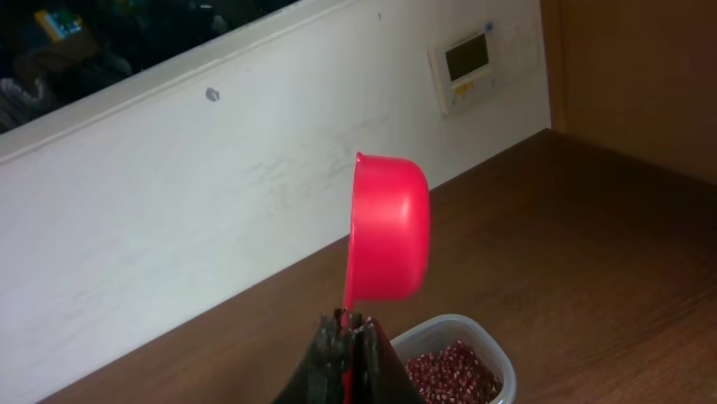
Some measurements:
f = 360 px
> Camera distance of pixel column 285, row 126?
[A] 116 cm
[B] 58 cm
[C] 29 cm
B
> Estimate, in the real 3D scene, the distance from pixel column 92, row 44 to pixel column 285, row 126.
[A] 83 cm
[B] 15 cm
[C] 47 cm
[D] 27 cm
D
> What's the camera depth reading for pixel column 650, row 272?
[A] 45 cm
[B] 72 cm
[C] 28 cm
A
> Estimate the true distance between pixel column 536, row 230 and pixel column 419, row 65.
[A] 22 cm
[B] 14 cm
[C] 10 cm
[D] 33 cm
D
> From the camera, how far is pixel column 536, row 230?
[A] 56 cm
[B] 107 cm
[C] 29 cm
[D] 15 cm
A
> Compare the depth of pixel column 183, row 236 and pixel column 92, row 44; which is closer to the camera?
[A] pixel column 92, row 44
[B] pixel column 183, row 236
A
> Can you tell how much farther the camera is from pixel column 419, row 65 than from pixel column 175, row 91?
[A] 23 cm
[B] 11 cm
[C] 49 cm
B
> Could you work out the distance between pixel column 183, row 236 and pixel column 650, row 272?
[A] 118 cm
[B] 38 cm
[C] 67 cm
C
